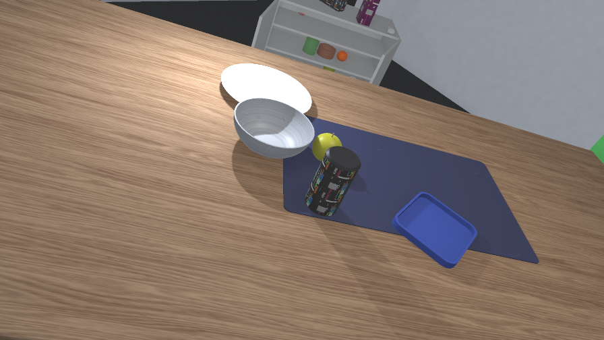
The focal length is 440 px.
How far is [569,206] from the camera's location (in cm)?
117.0

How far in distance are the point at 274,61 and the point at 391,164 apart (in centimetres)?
45.9

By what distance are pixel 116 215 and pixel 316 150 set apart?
0.415 meters

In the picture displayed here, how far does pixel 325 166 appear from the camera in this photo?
0.764 meters

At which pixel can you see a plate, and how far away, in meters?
(265, 85), 1.113 meters

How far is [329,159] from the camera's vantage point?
2.476ft

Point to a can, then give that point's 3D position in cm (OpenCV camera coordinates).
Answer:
(332, 181), at (5.3, 1.9, 76.5)

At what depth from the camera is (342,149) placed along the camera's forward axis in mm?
786

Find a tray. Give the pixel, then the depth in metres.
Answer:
(435,229), 0.897 metres

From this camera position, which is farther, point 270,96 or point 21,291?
point 270,96

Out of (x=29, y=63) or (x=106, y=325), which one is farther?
(x=29, y=63)

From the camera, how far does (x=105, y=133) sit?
801 mm

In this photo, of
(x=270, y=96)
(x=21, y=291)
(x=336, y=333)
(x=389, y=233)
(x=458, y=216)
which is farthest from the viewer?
(x=270, y=96)

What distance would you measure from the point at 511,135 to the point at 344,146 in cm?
68.0

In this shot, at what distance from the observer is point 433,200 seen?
0.964 meters

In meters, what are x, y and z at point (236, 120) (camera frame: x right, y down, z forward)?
(-0.127, -0.096, 0.853)

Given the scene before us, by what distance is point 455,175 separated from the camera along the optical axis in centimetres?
109.5

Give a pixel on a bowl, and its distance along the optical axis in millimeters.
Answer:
(272, 127), 967 millimeters

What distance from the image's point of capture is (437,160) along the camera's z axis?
1.118 meters

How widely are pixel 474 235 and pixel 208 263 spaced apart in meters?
0.551

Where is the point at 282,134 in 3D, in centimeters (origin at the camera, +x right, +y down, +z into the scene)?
(-4.2, -7.7, 96.4)
